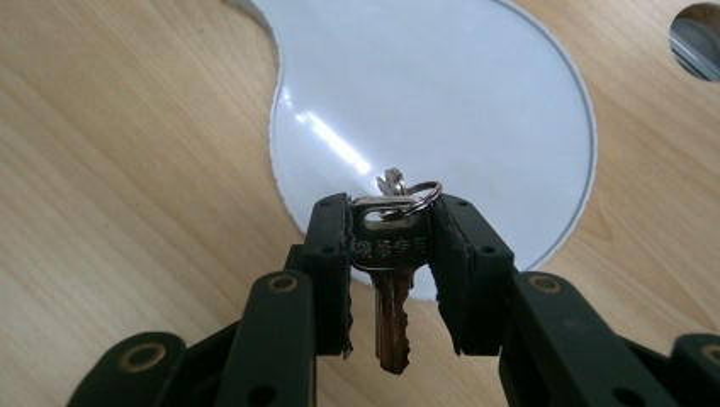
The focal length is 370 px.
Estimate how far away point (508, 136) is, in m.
0.193
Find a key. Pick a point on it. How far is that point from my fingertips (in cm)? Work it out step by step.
Where the fingertips would meet: pixel (388, 224), depth ≈ 11.2 cm
Key: pixel (391, 253), depth ≈ 10.0 cm
Ahead = object depth - fingertip depth = 10.0 - 11.2 = -1.2 cm
Right of the fingertips ≈ 0.0 cm
Down from the fingertips ≈ 0.7 cm
Straight-line distance = √(ahead² + right² + down²) = √((-1.2)² + 0.0² + 0.7²) = 1.4 cm
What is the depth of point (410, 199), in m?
0.100
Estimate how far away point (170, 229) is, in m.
0.191
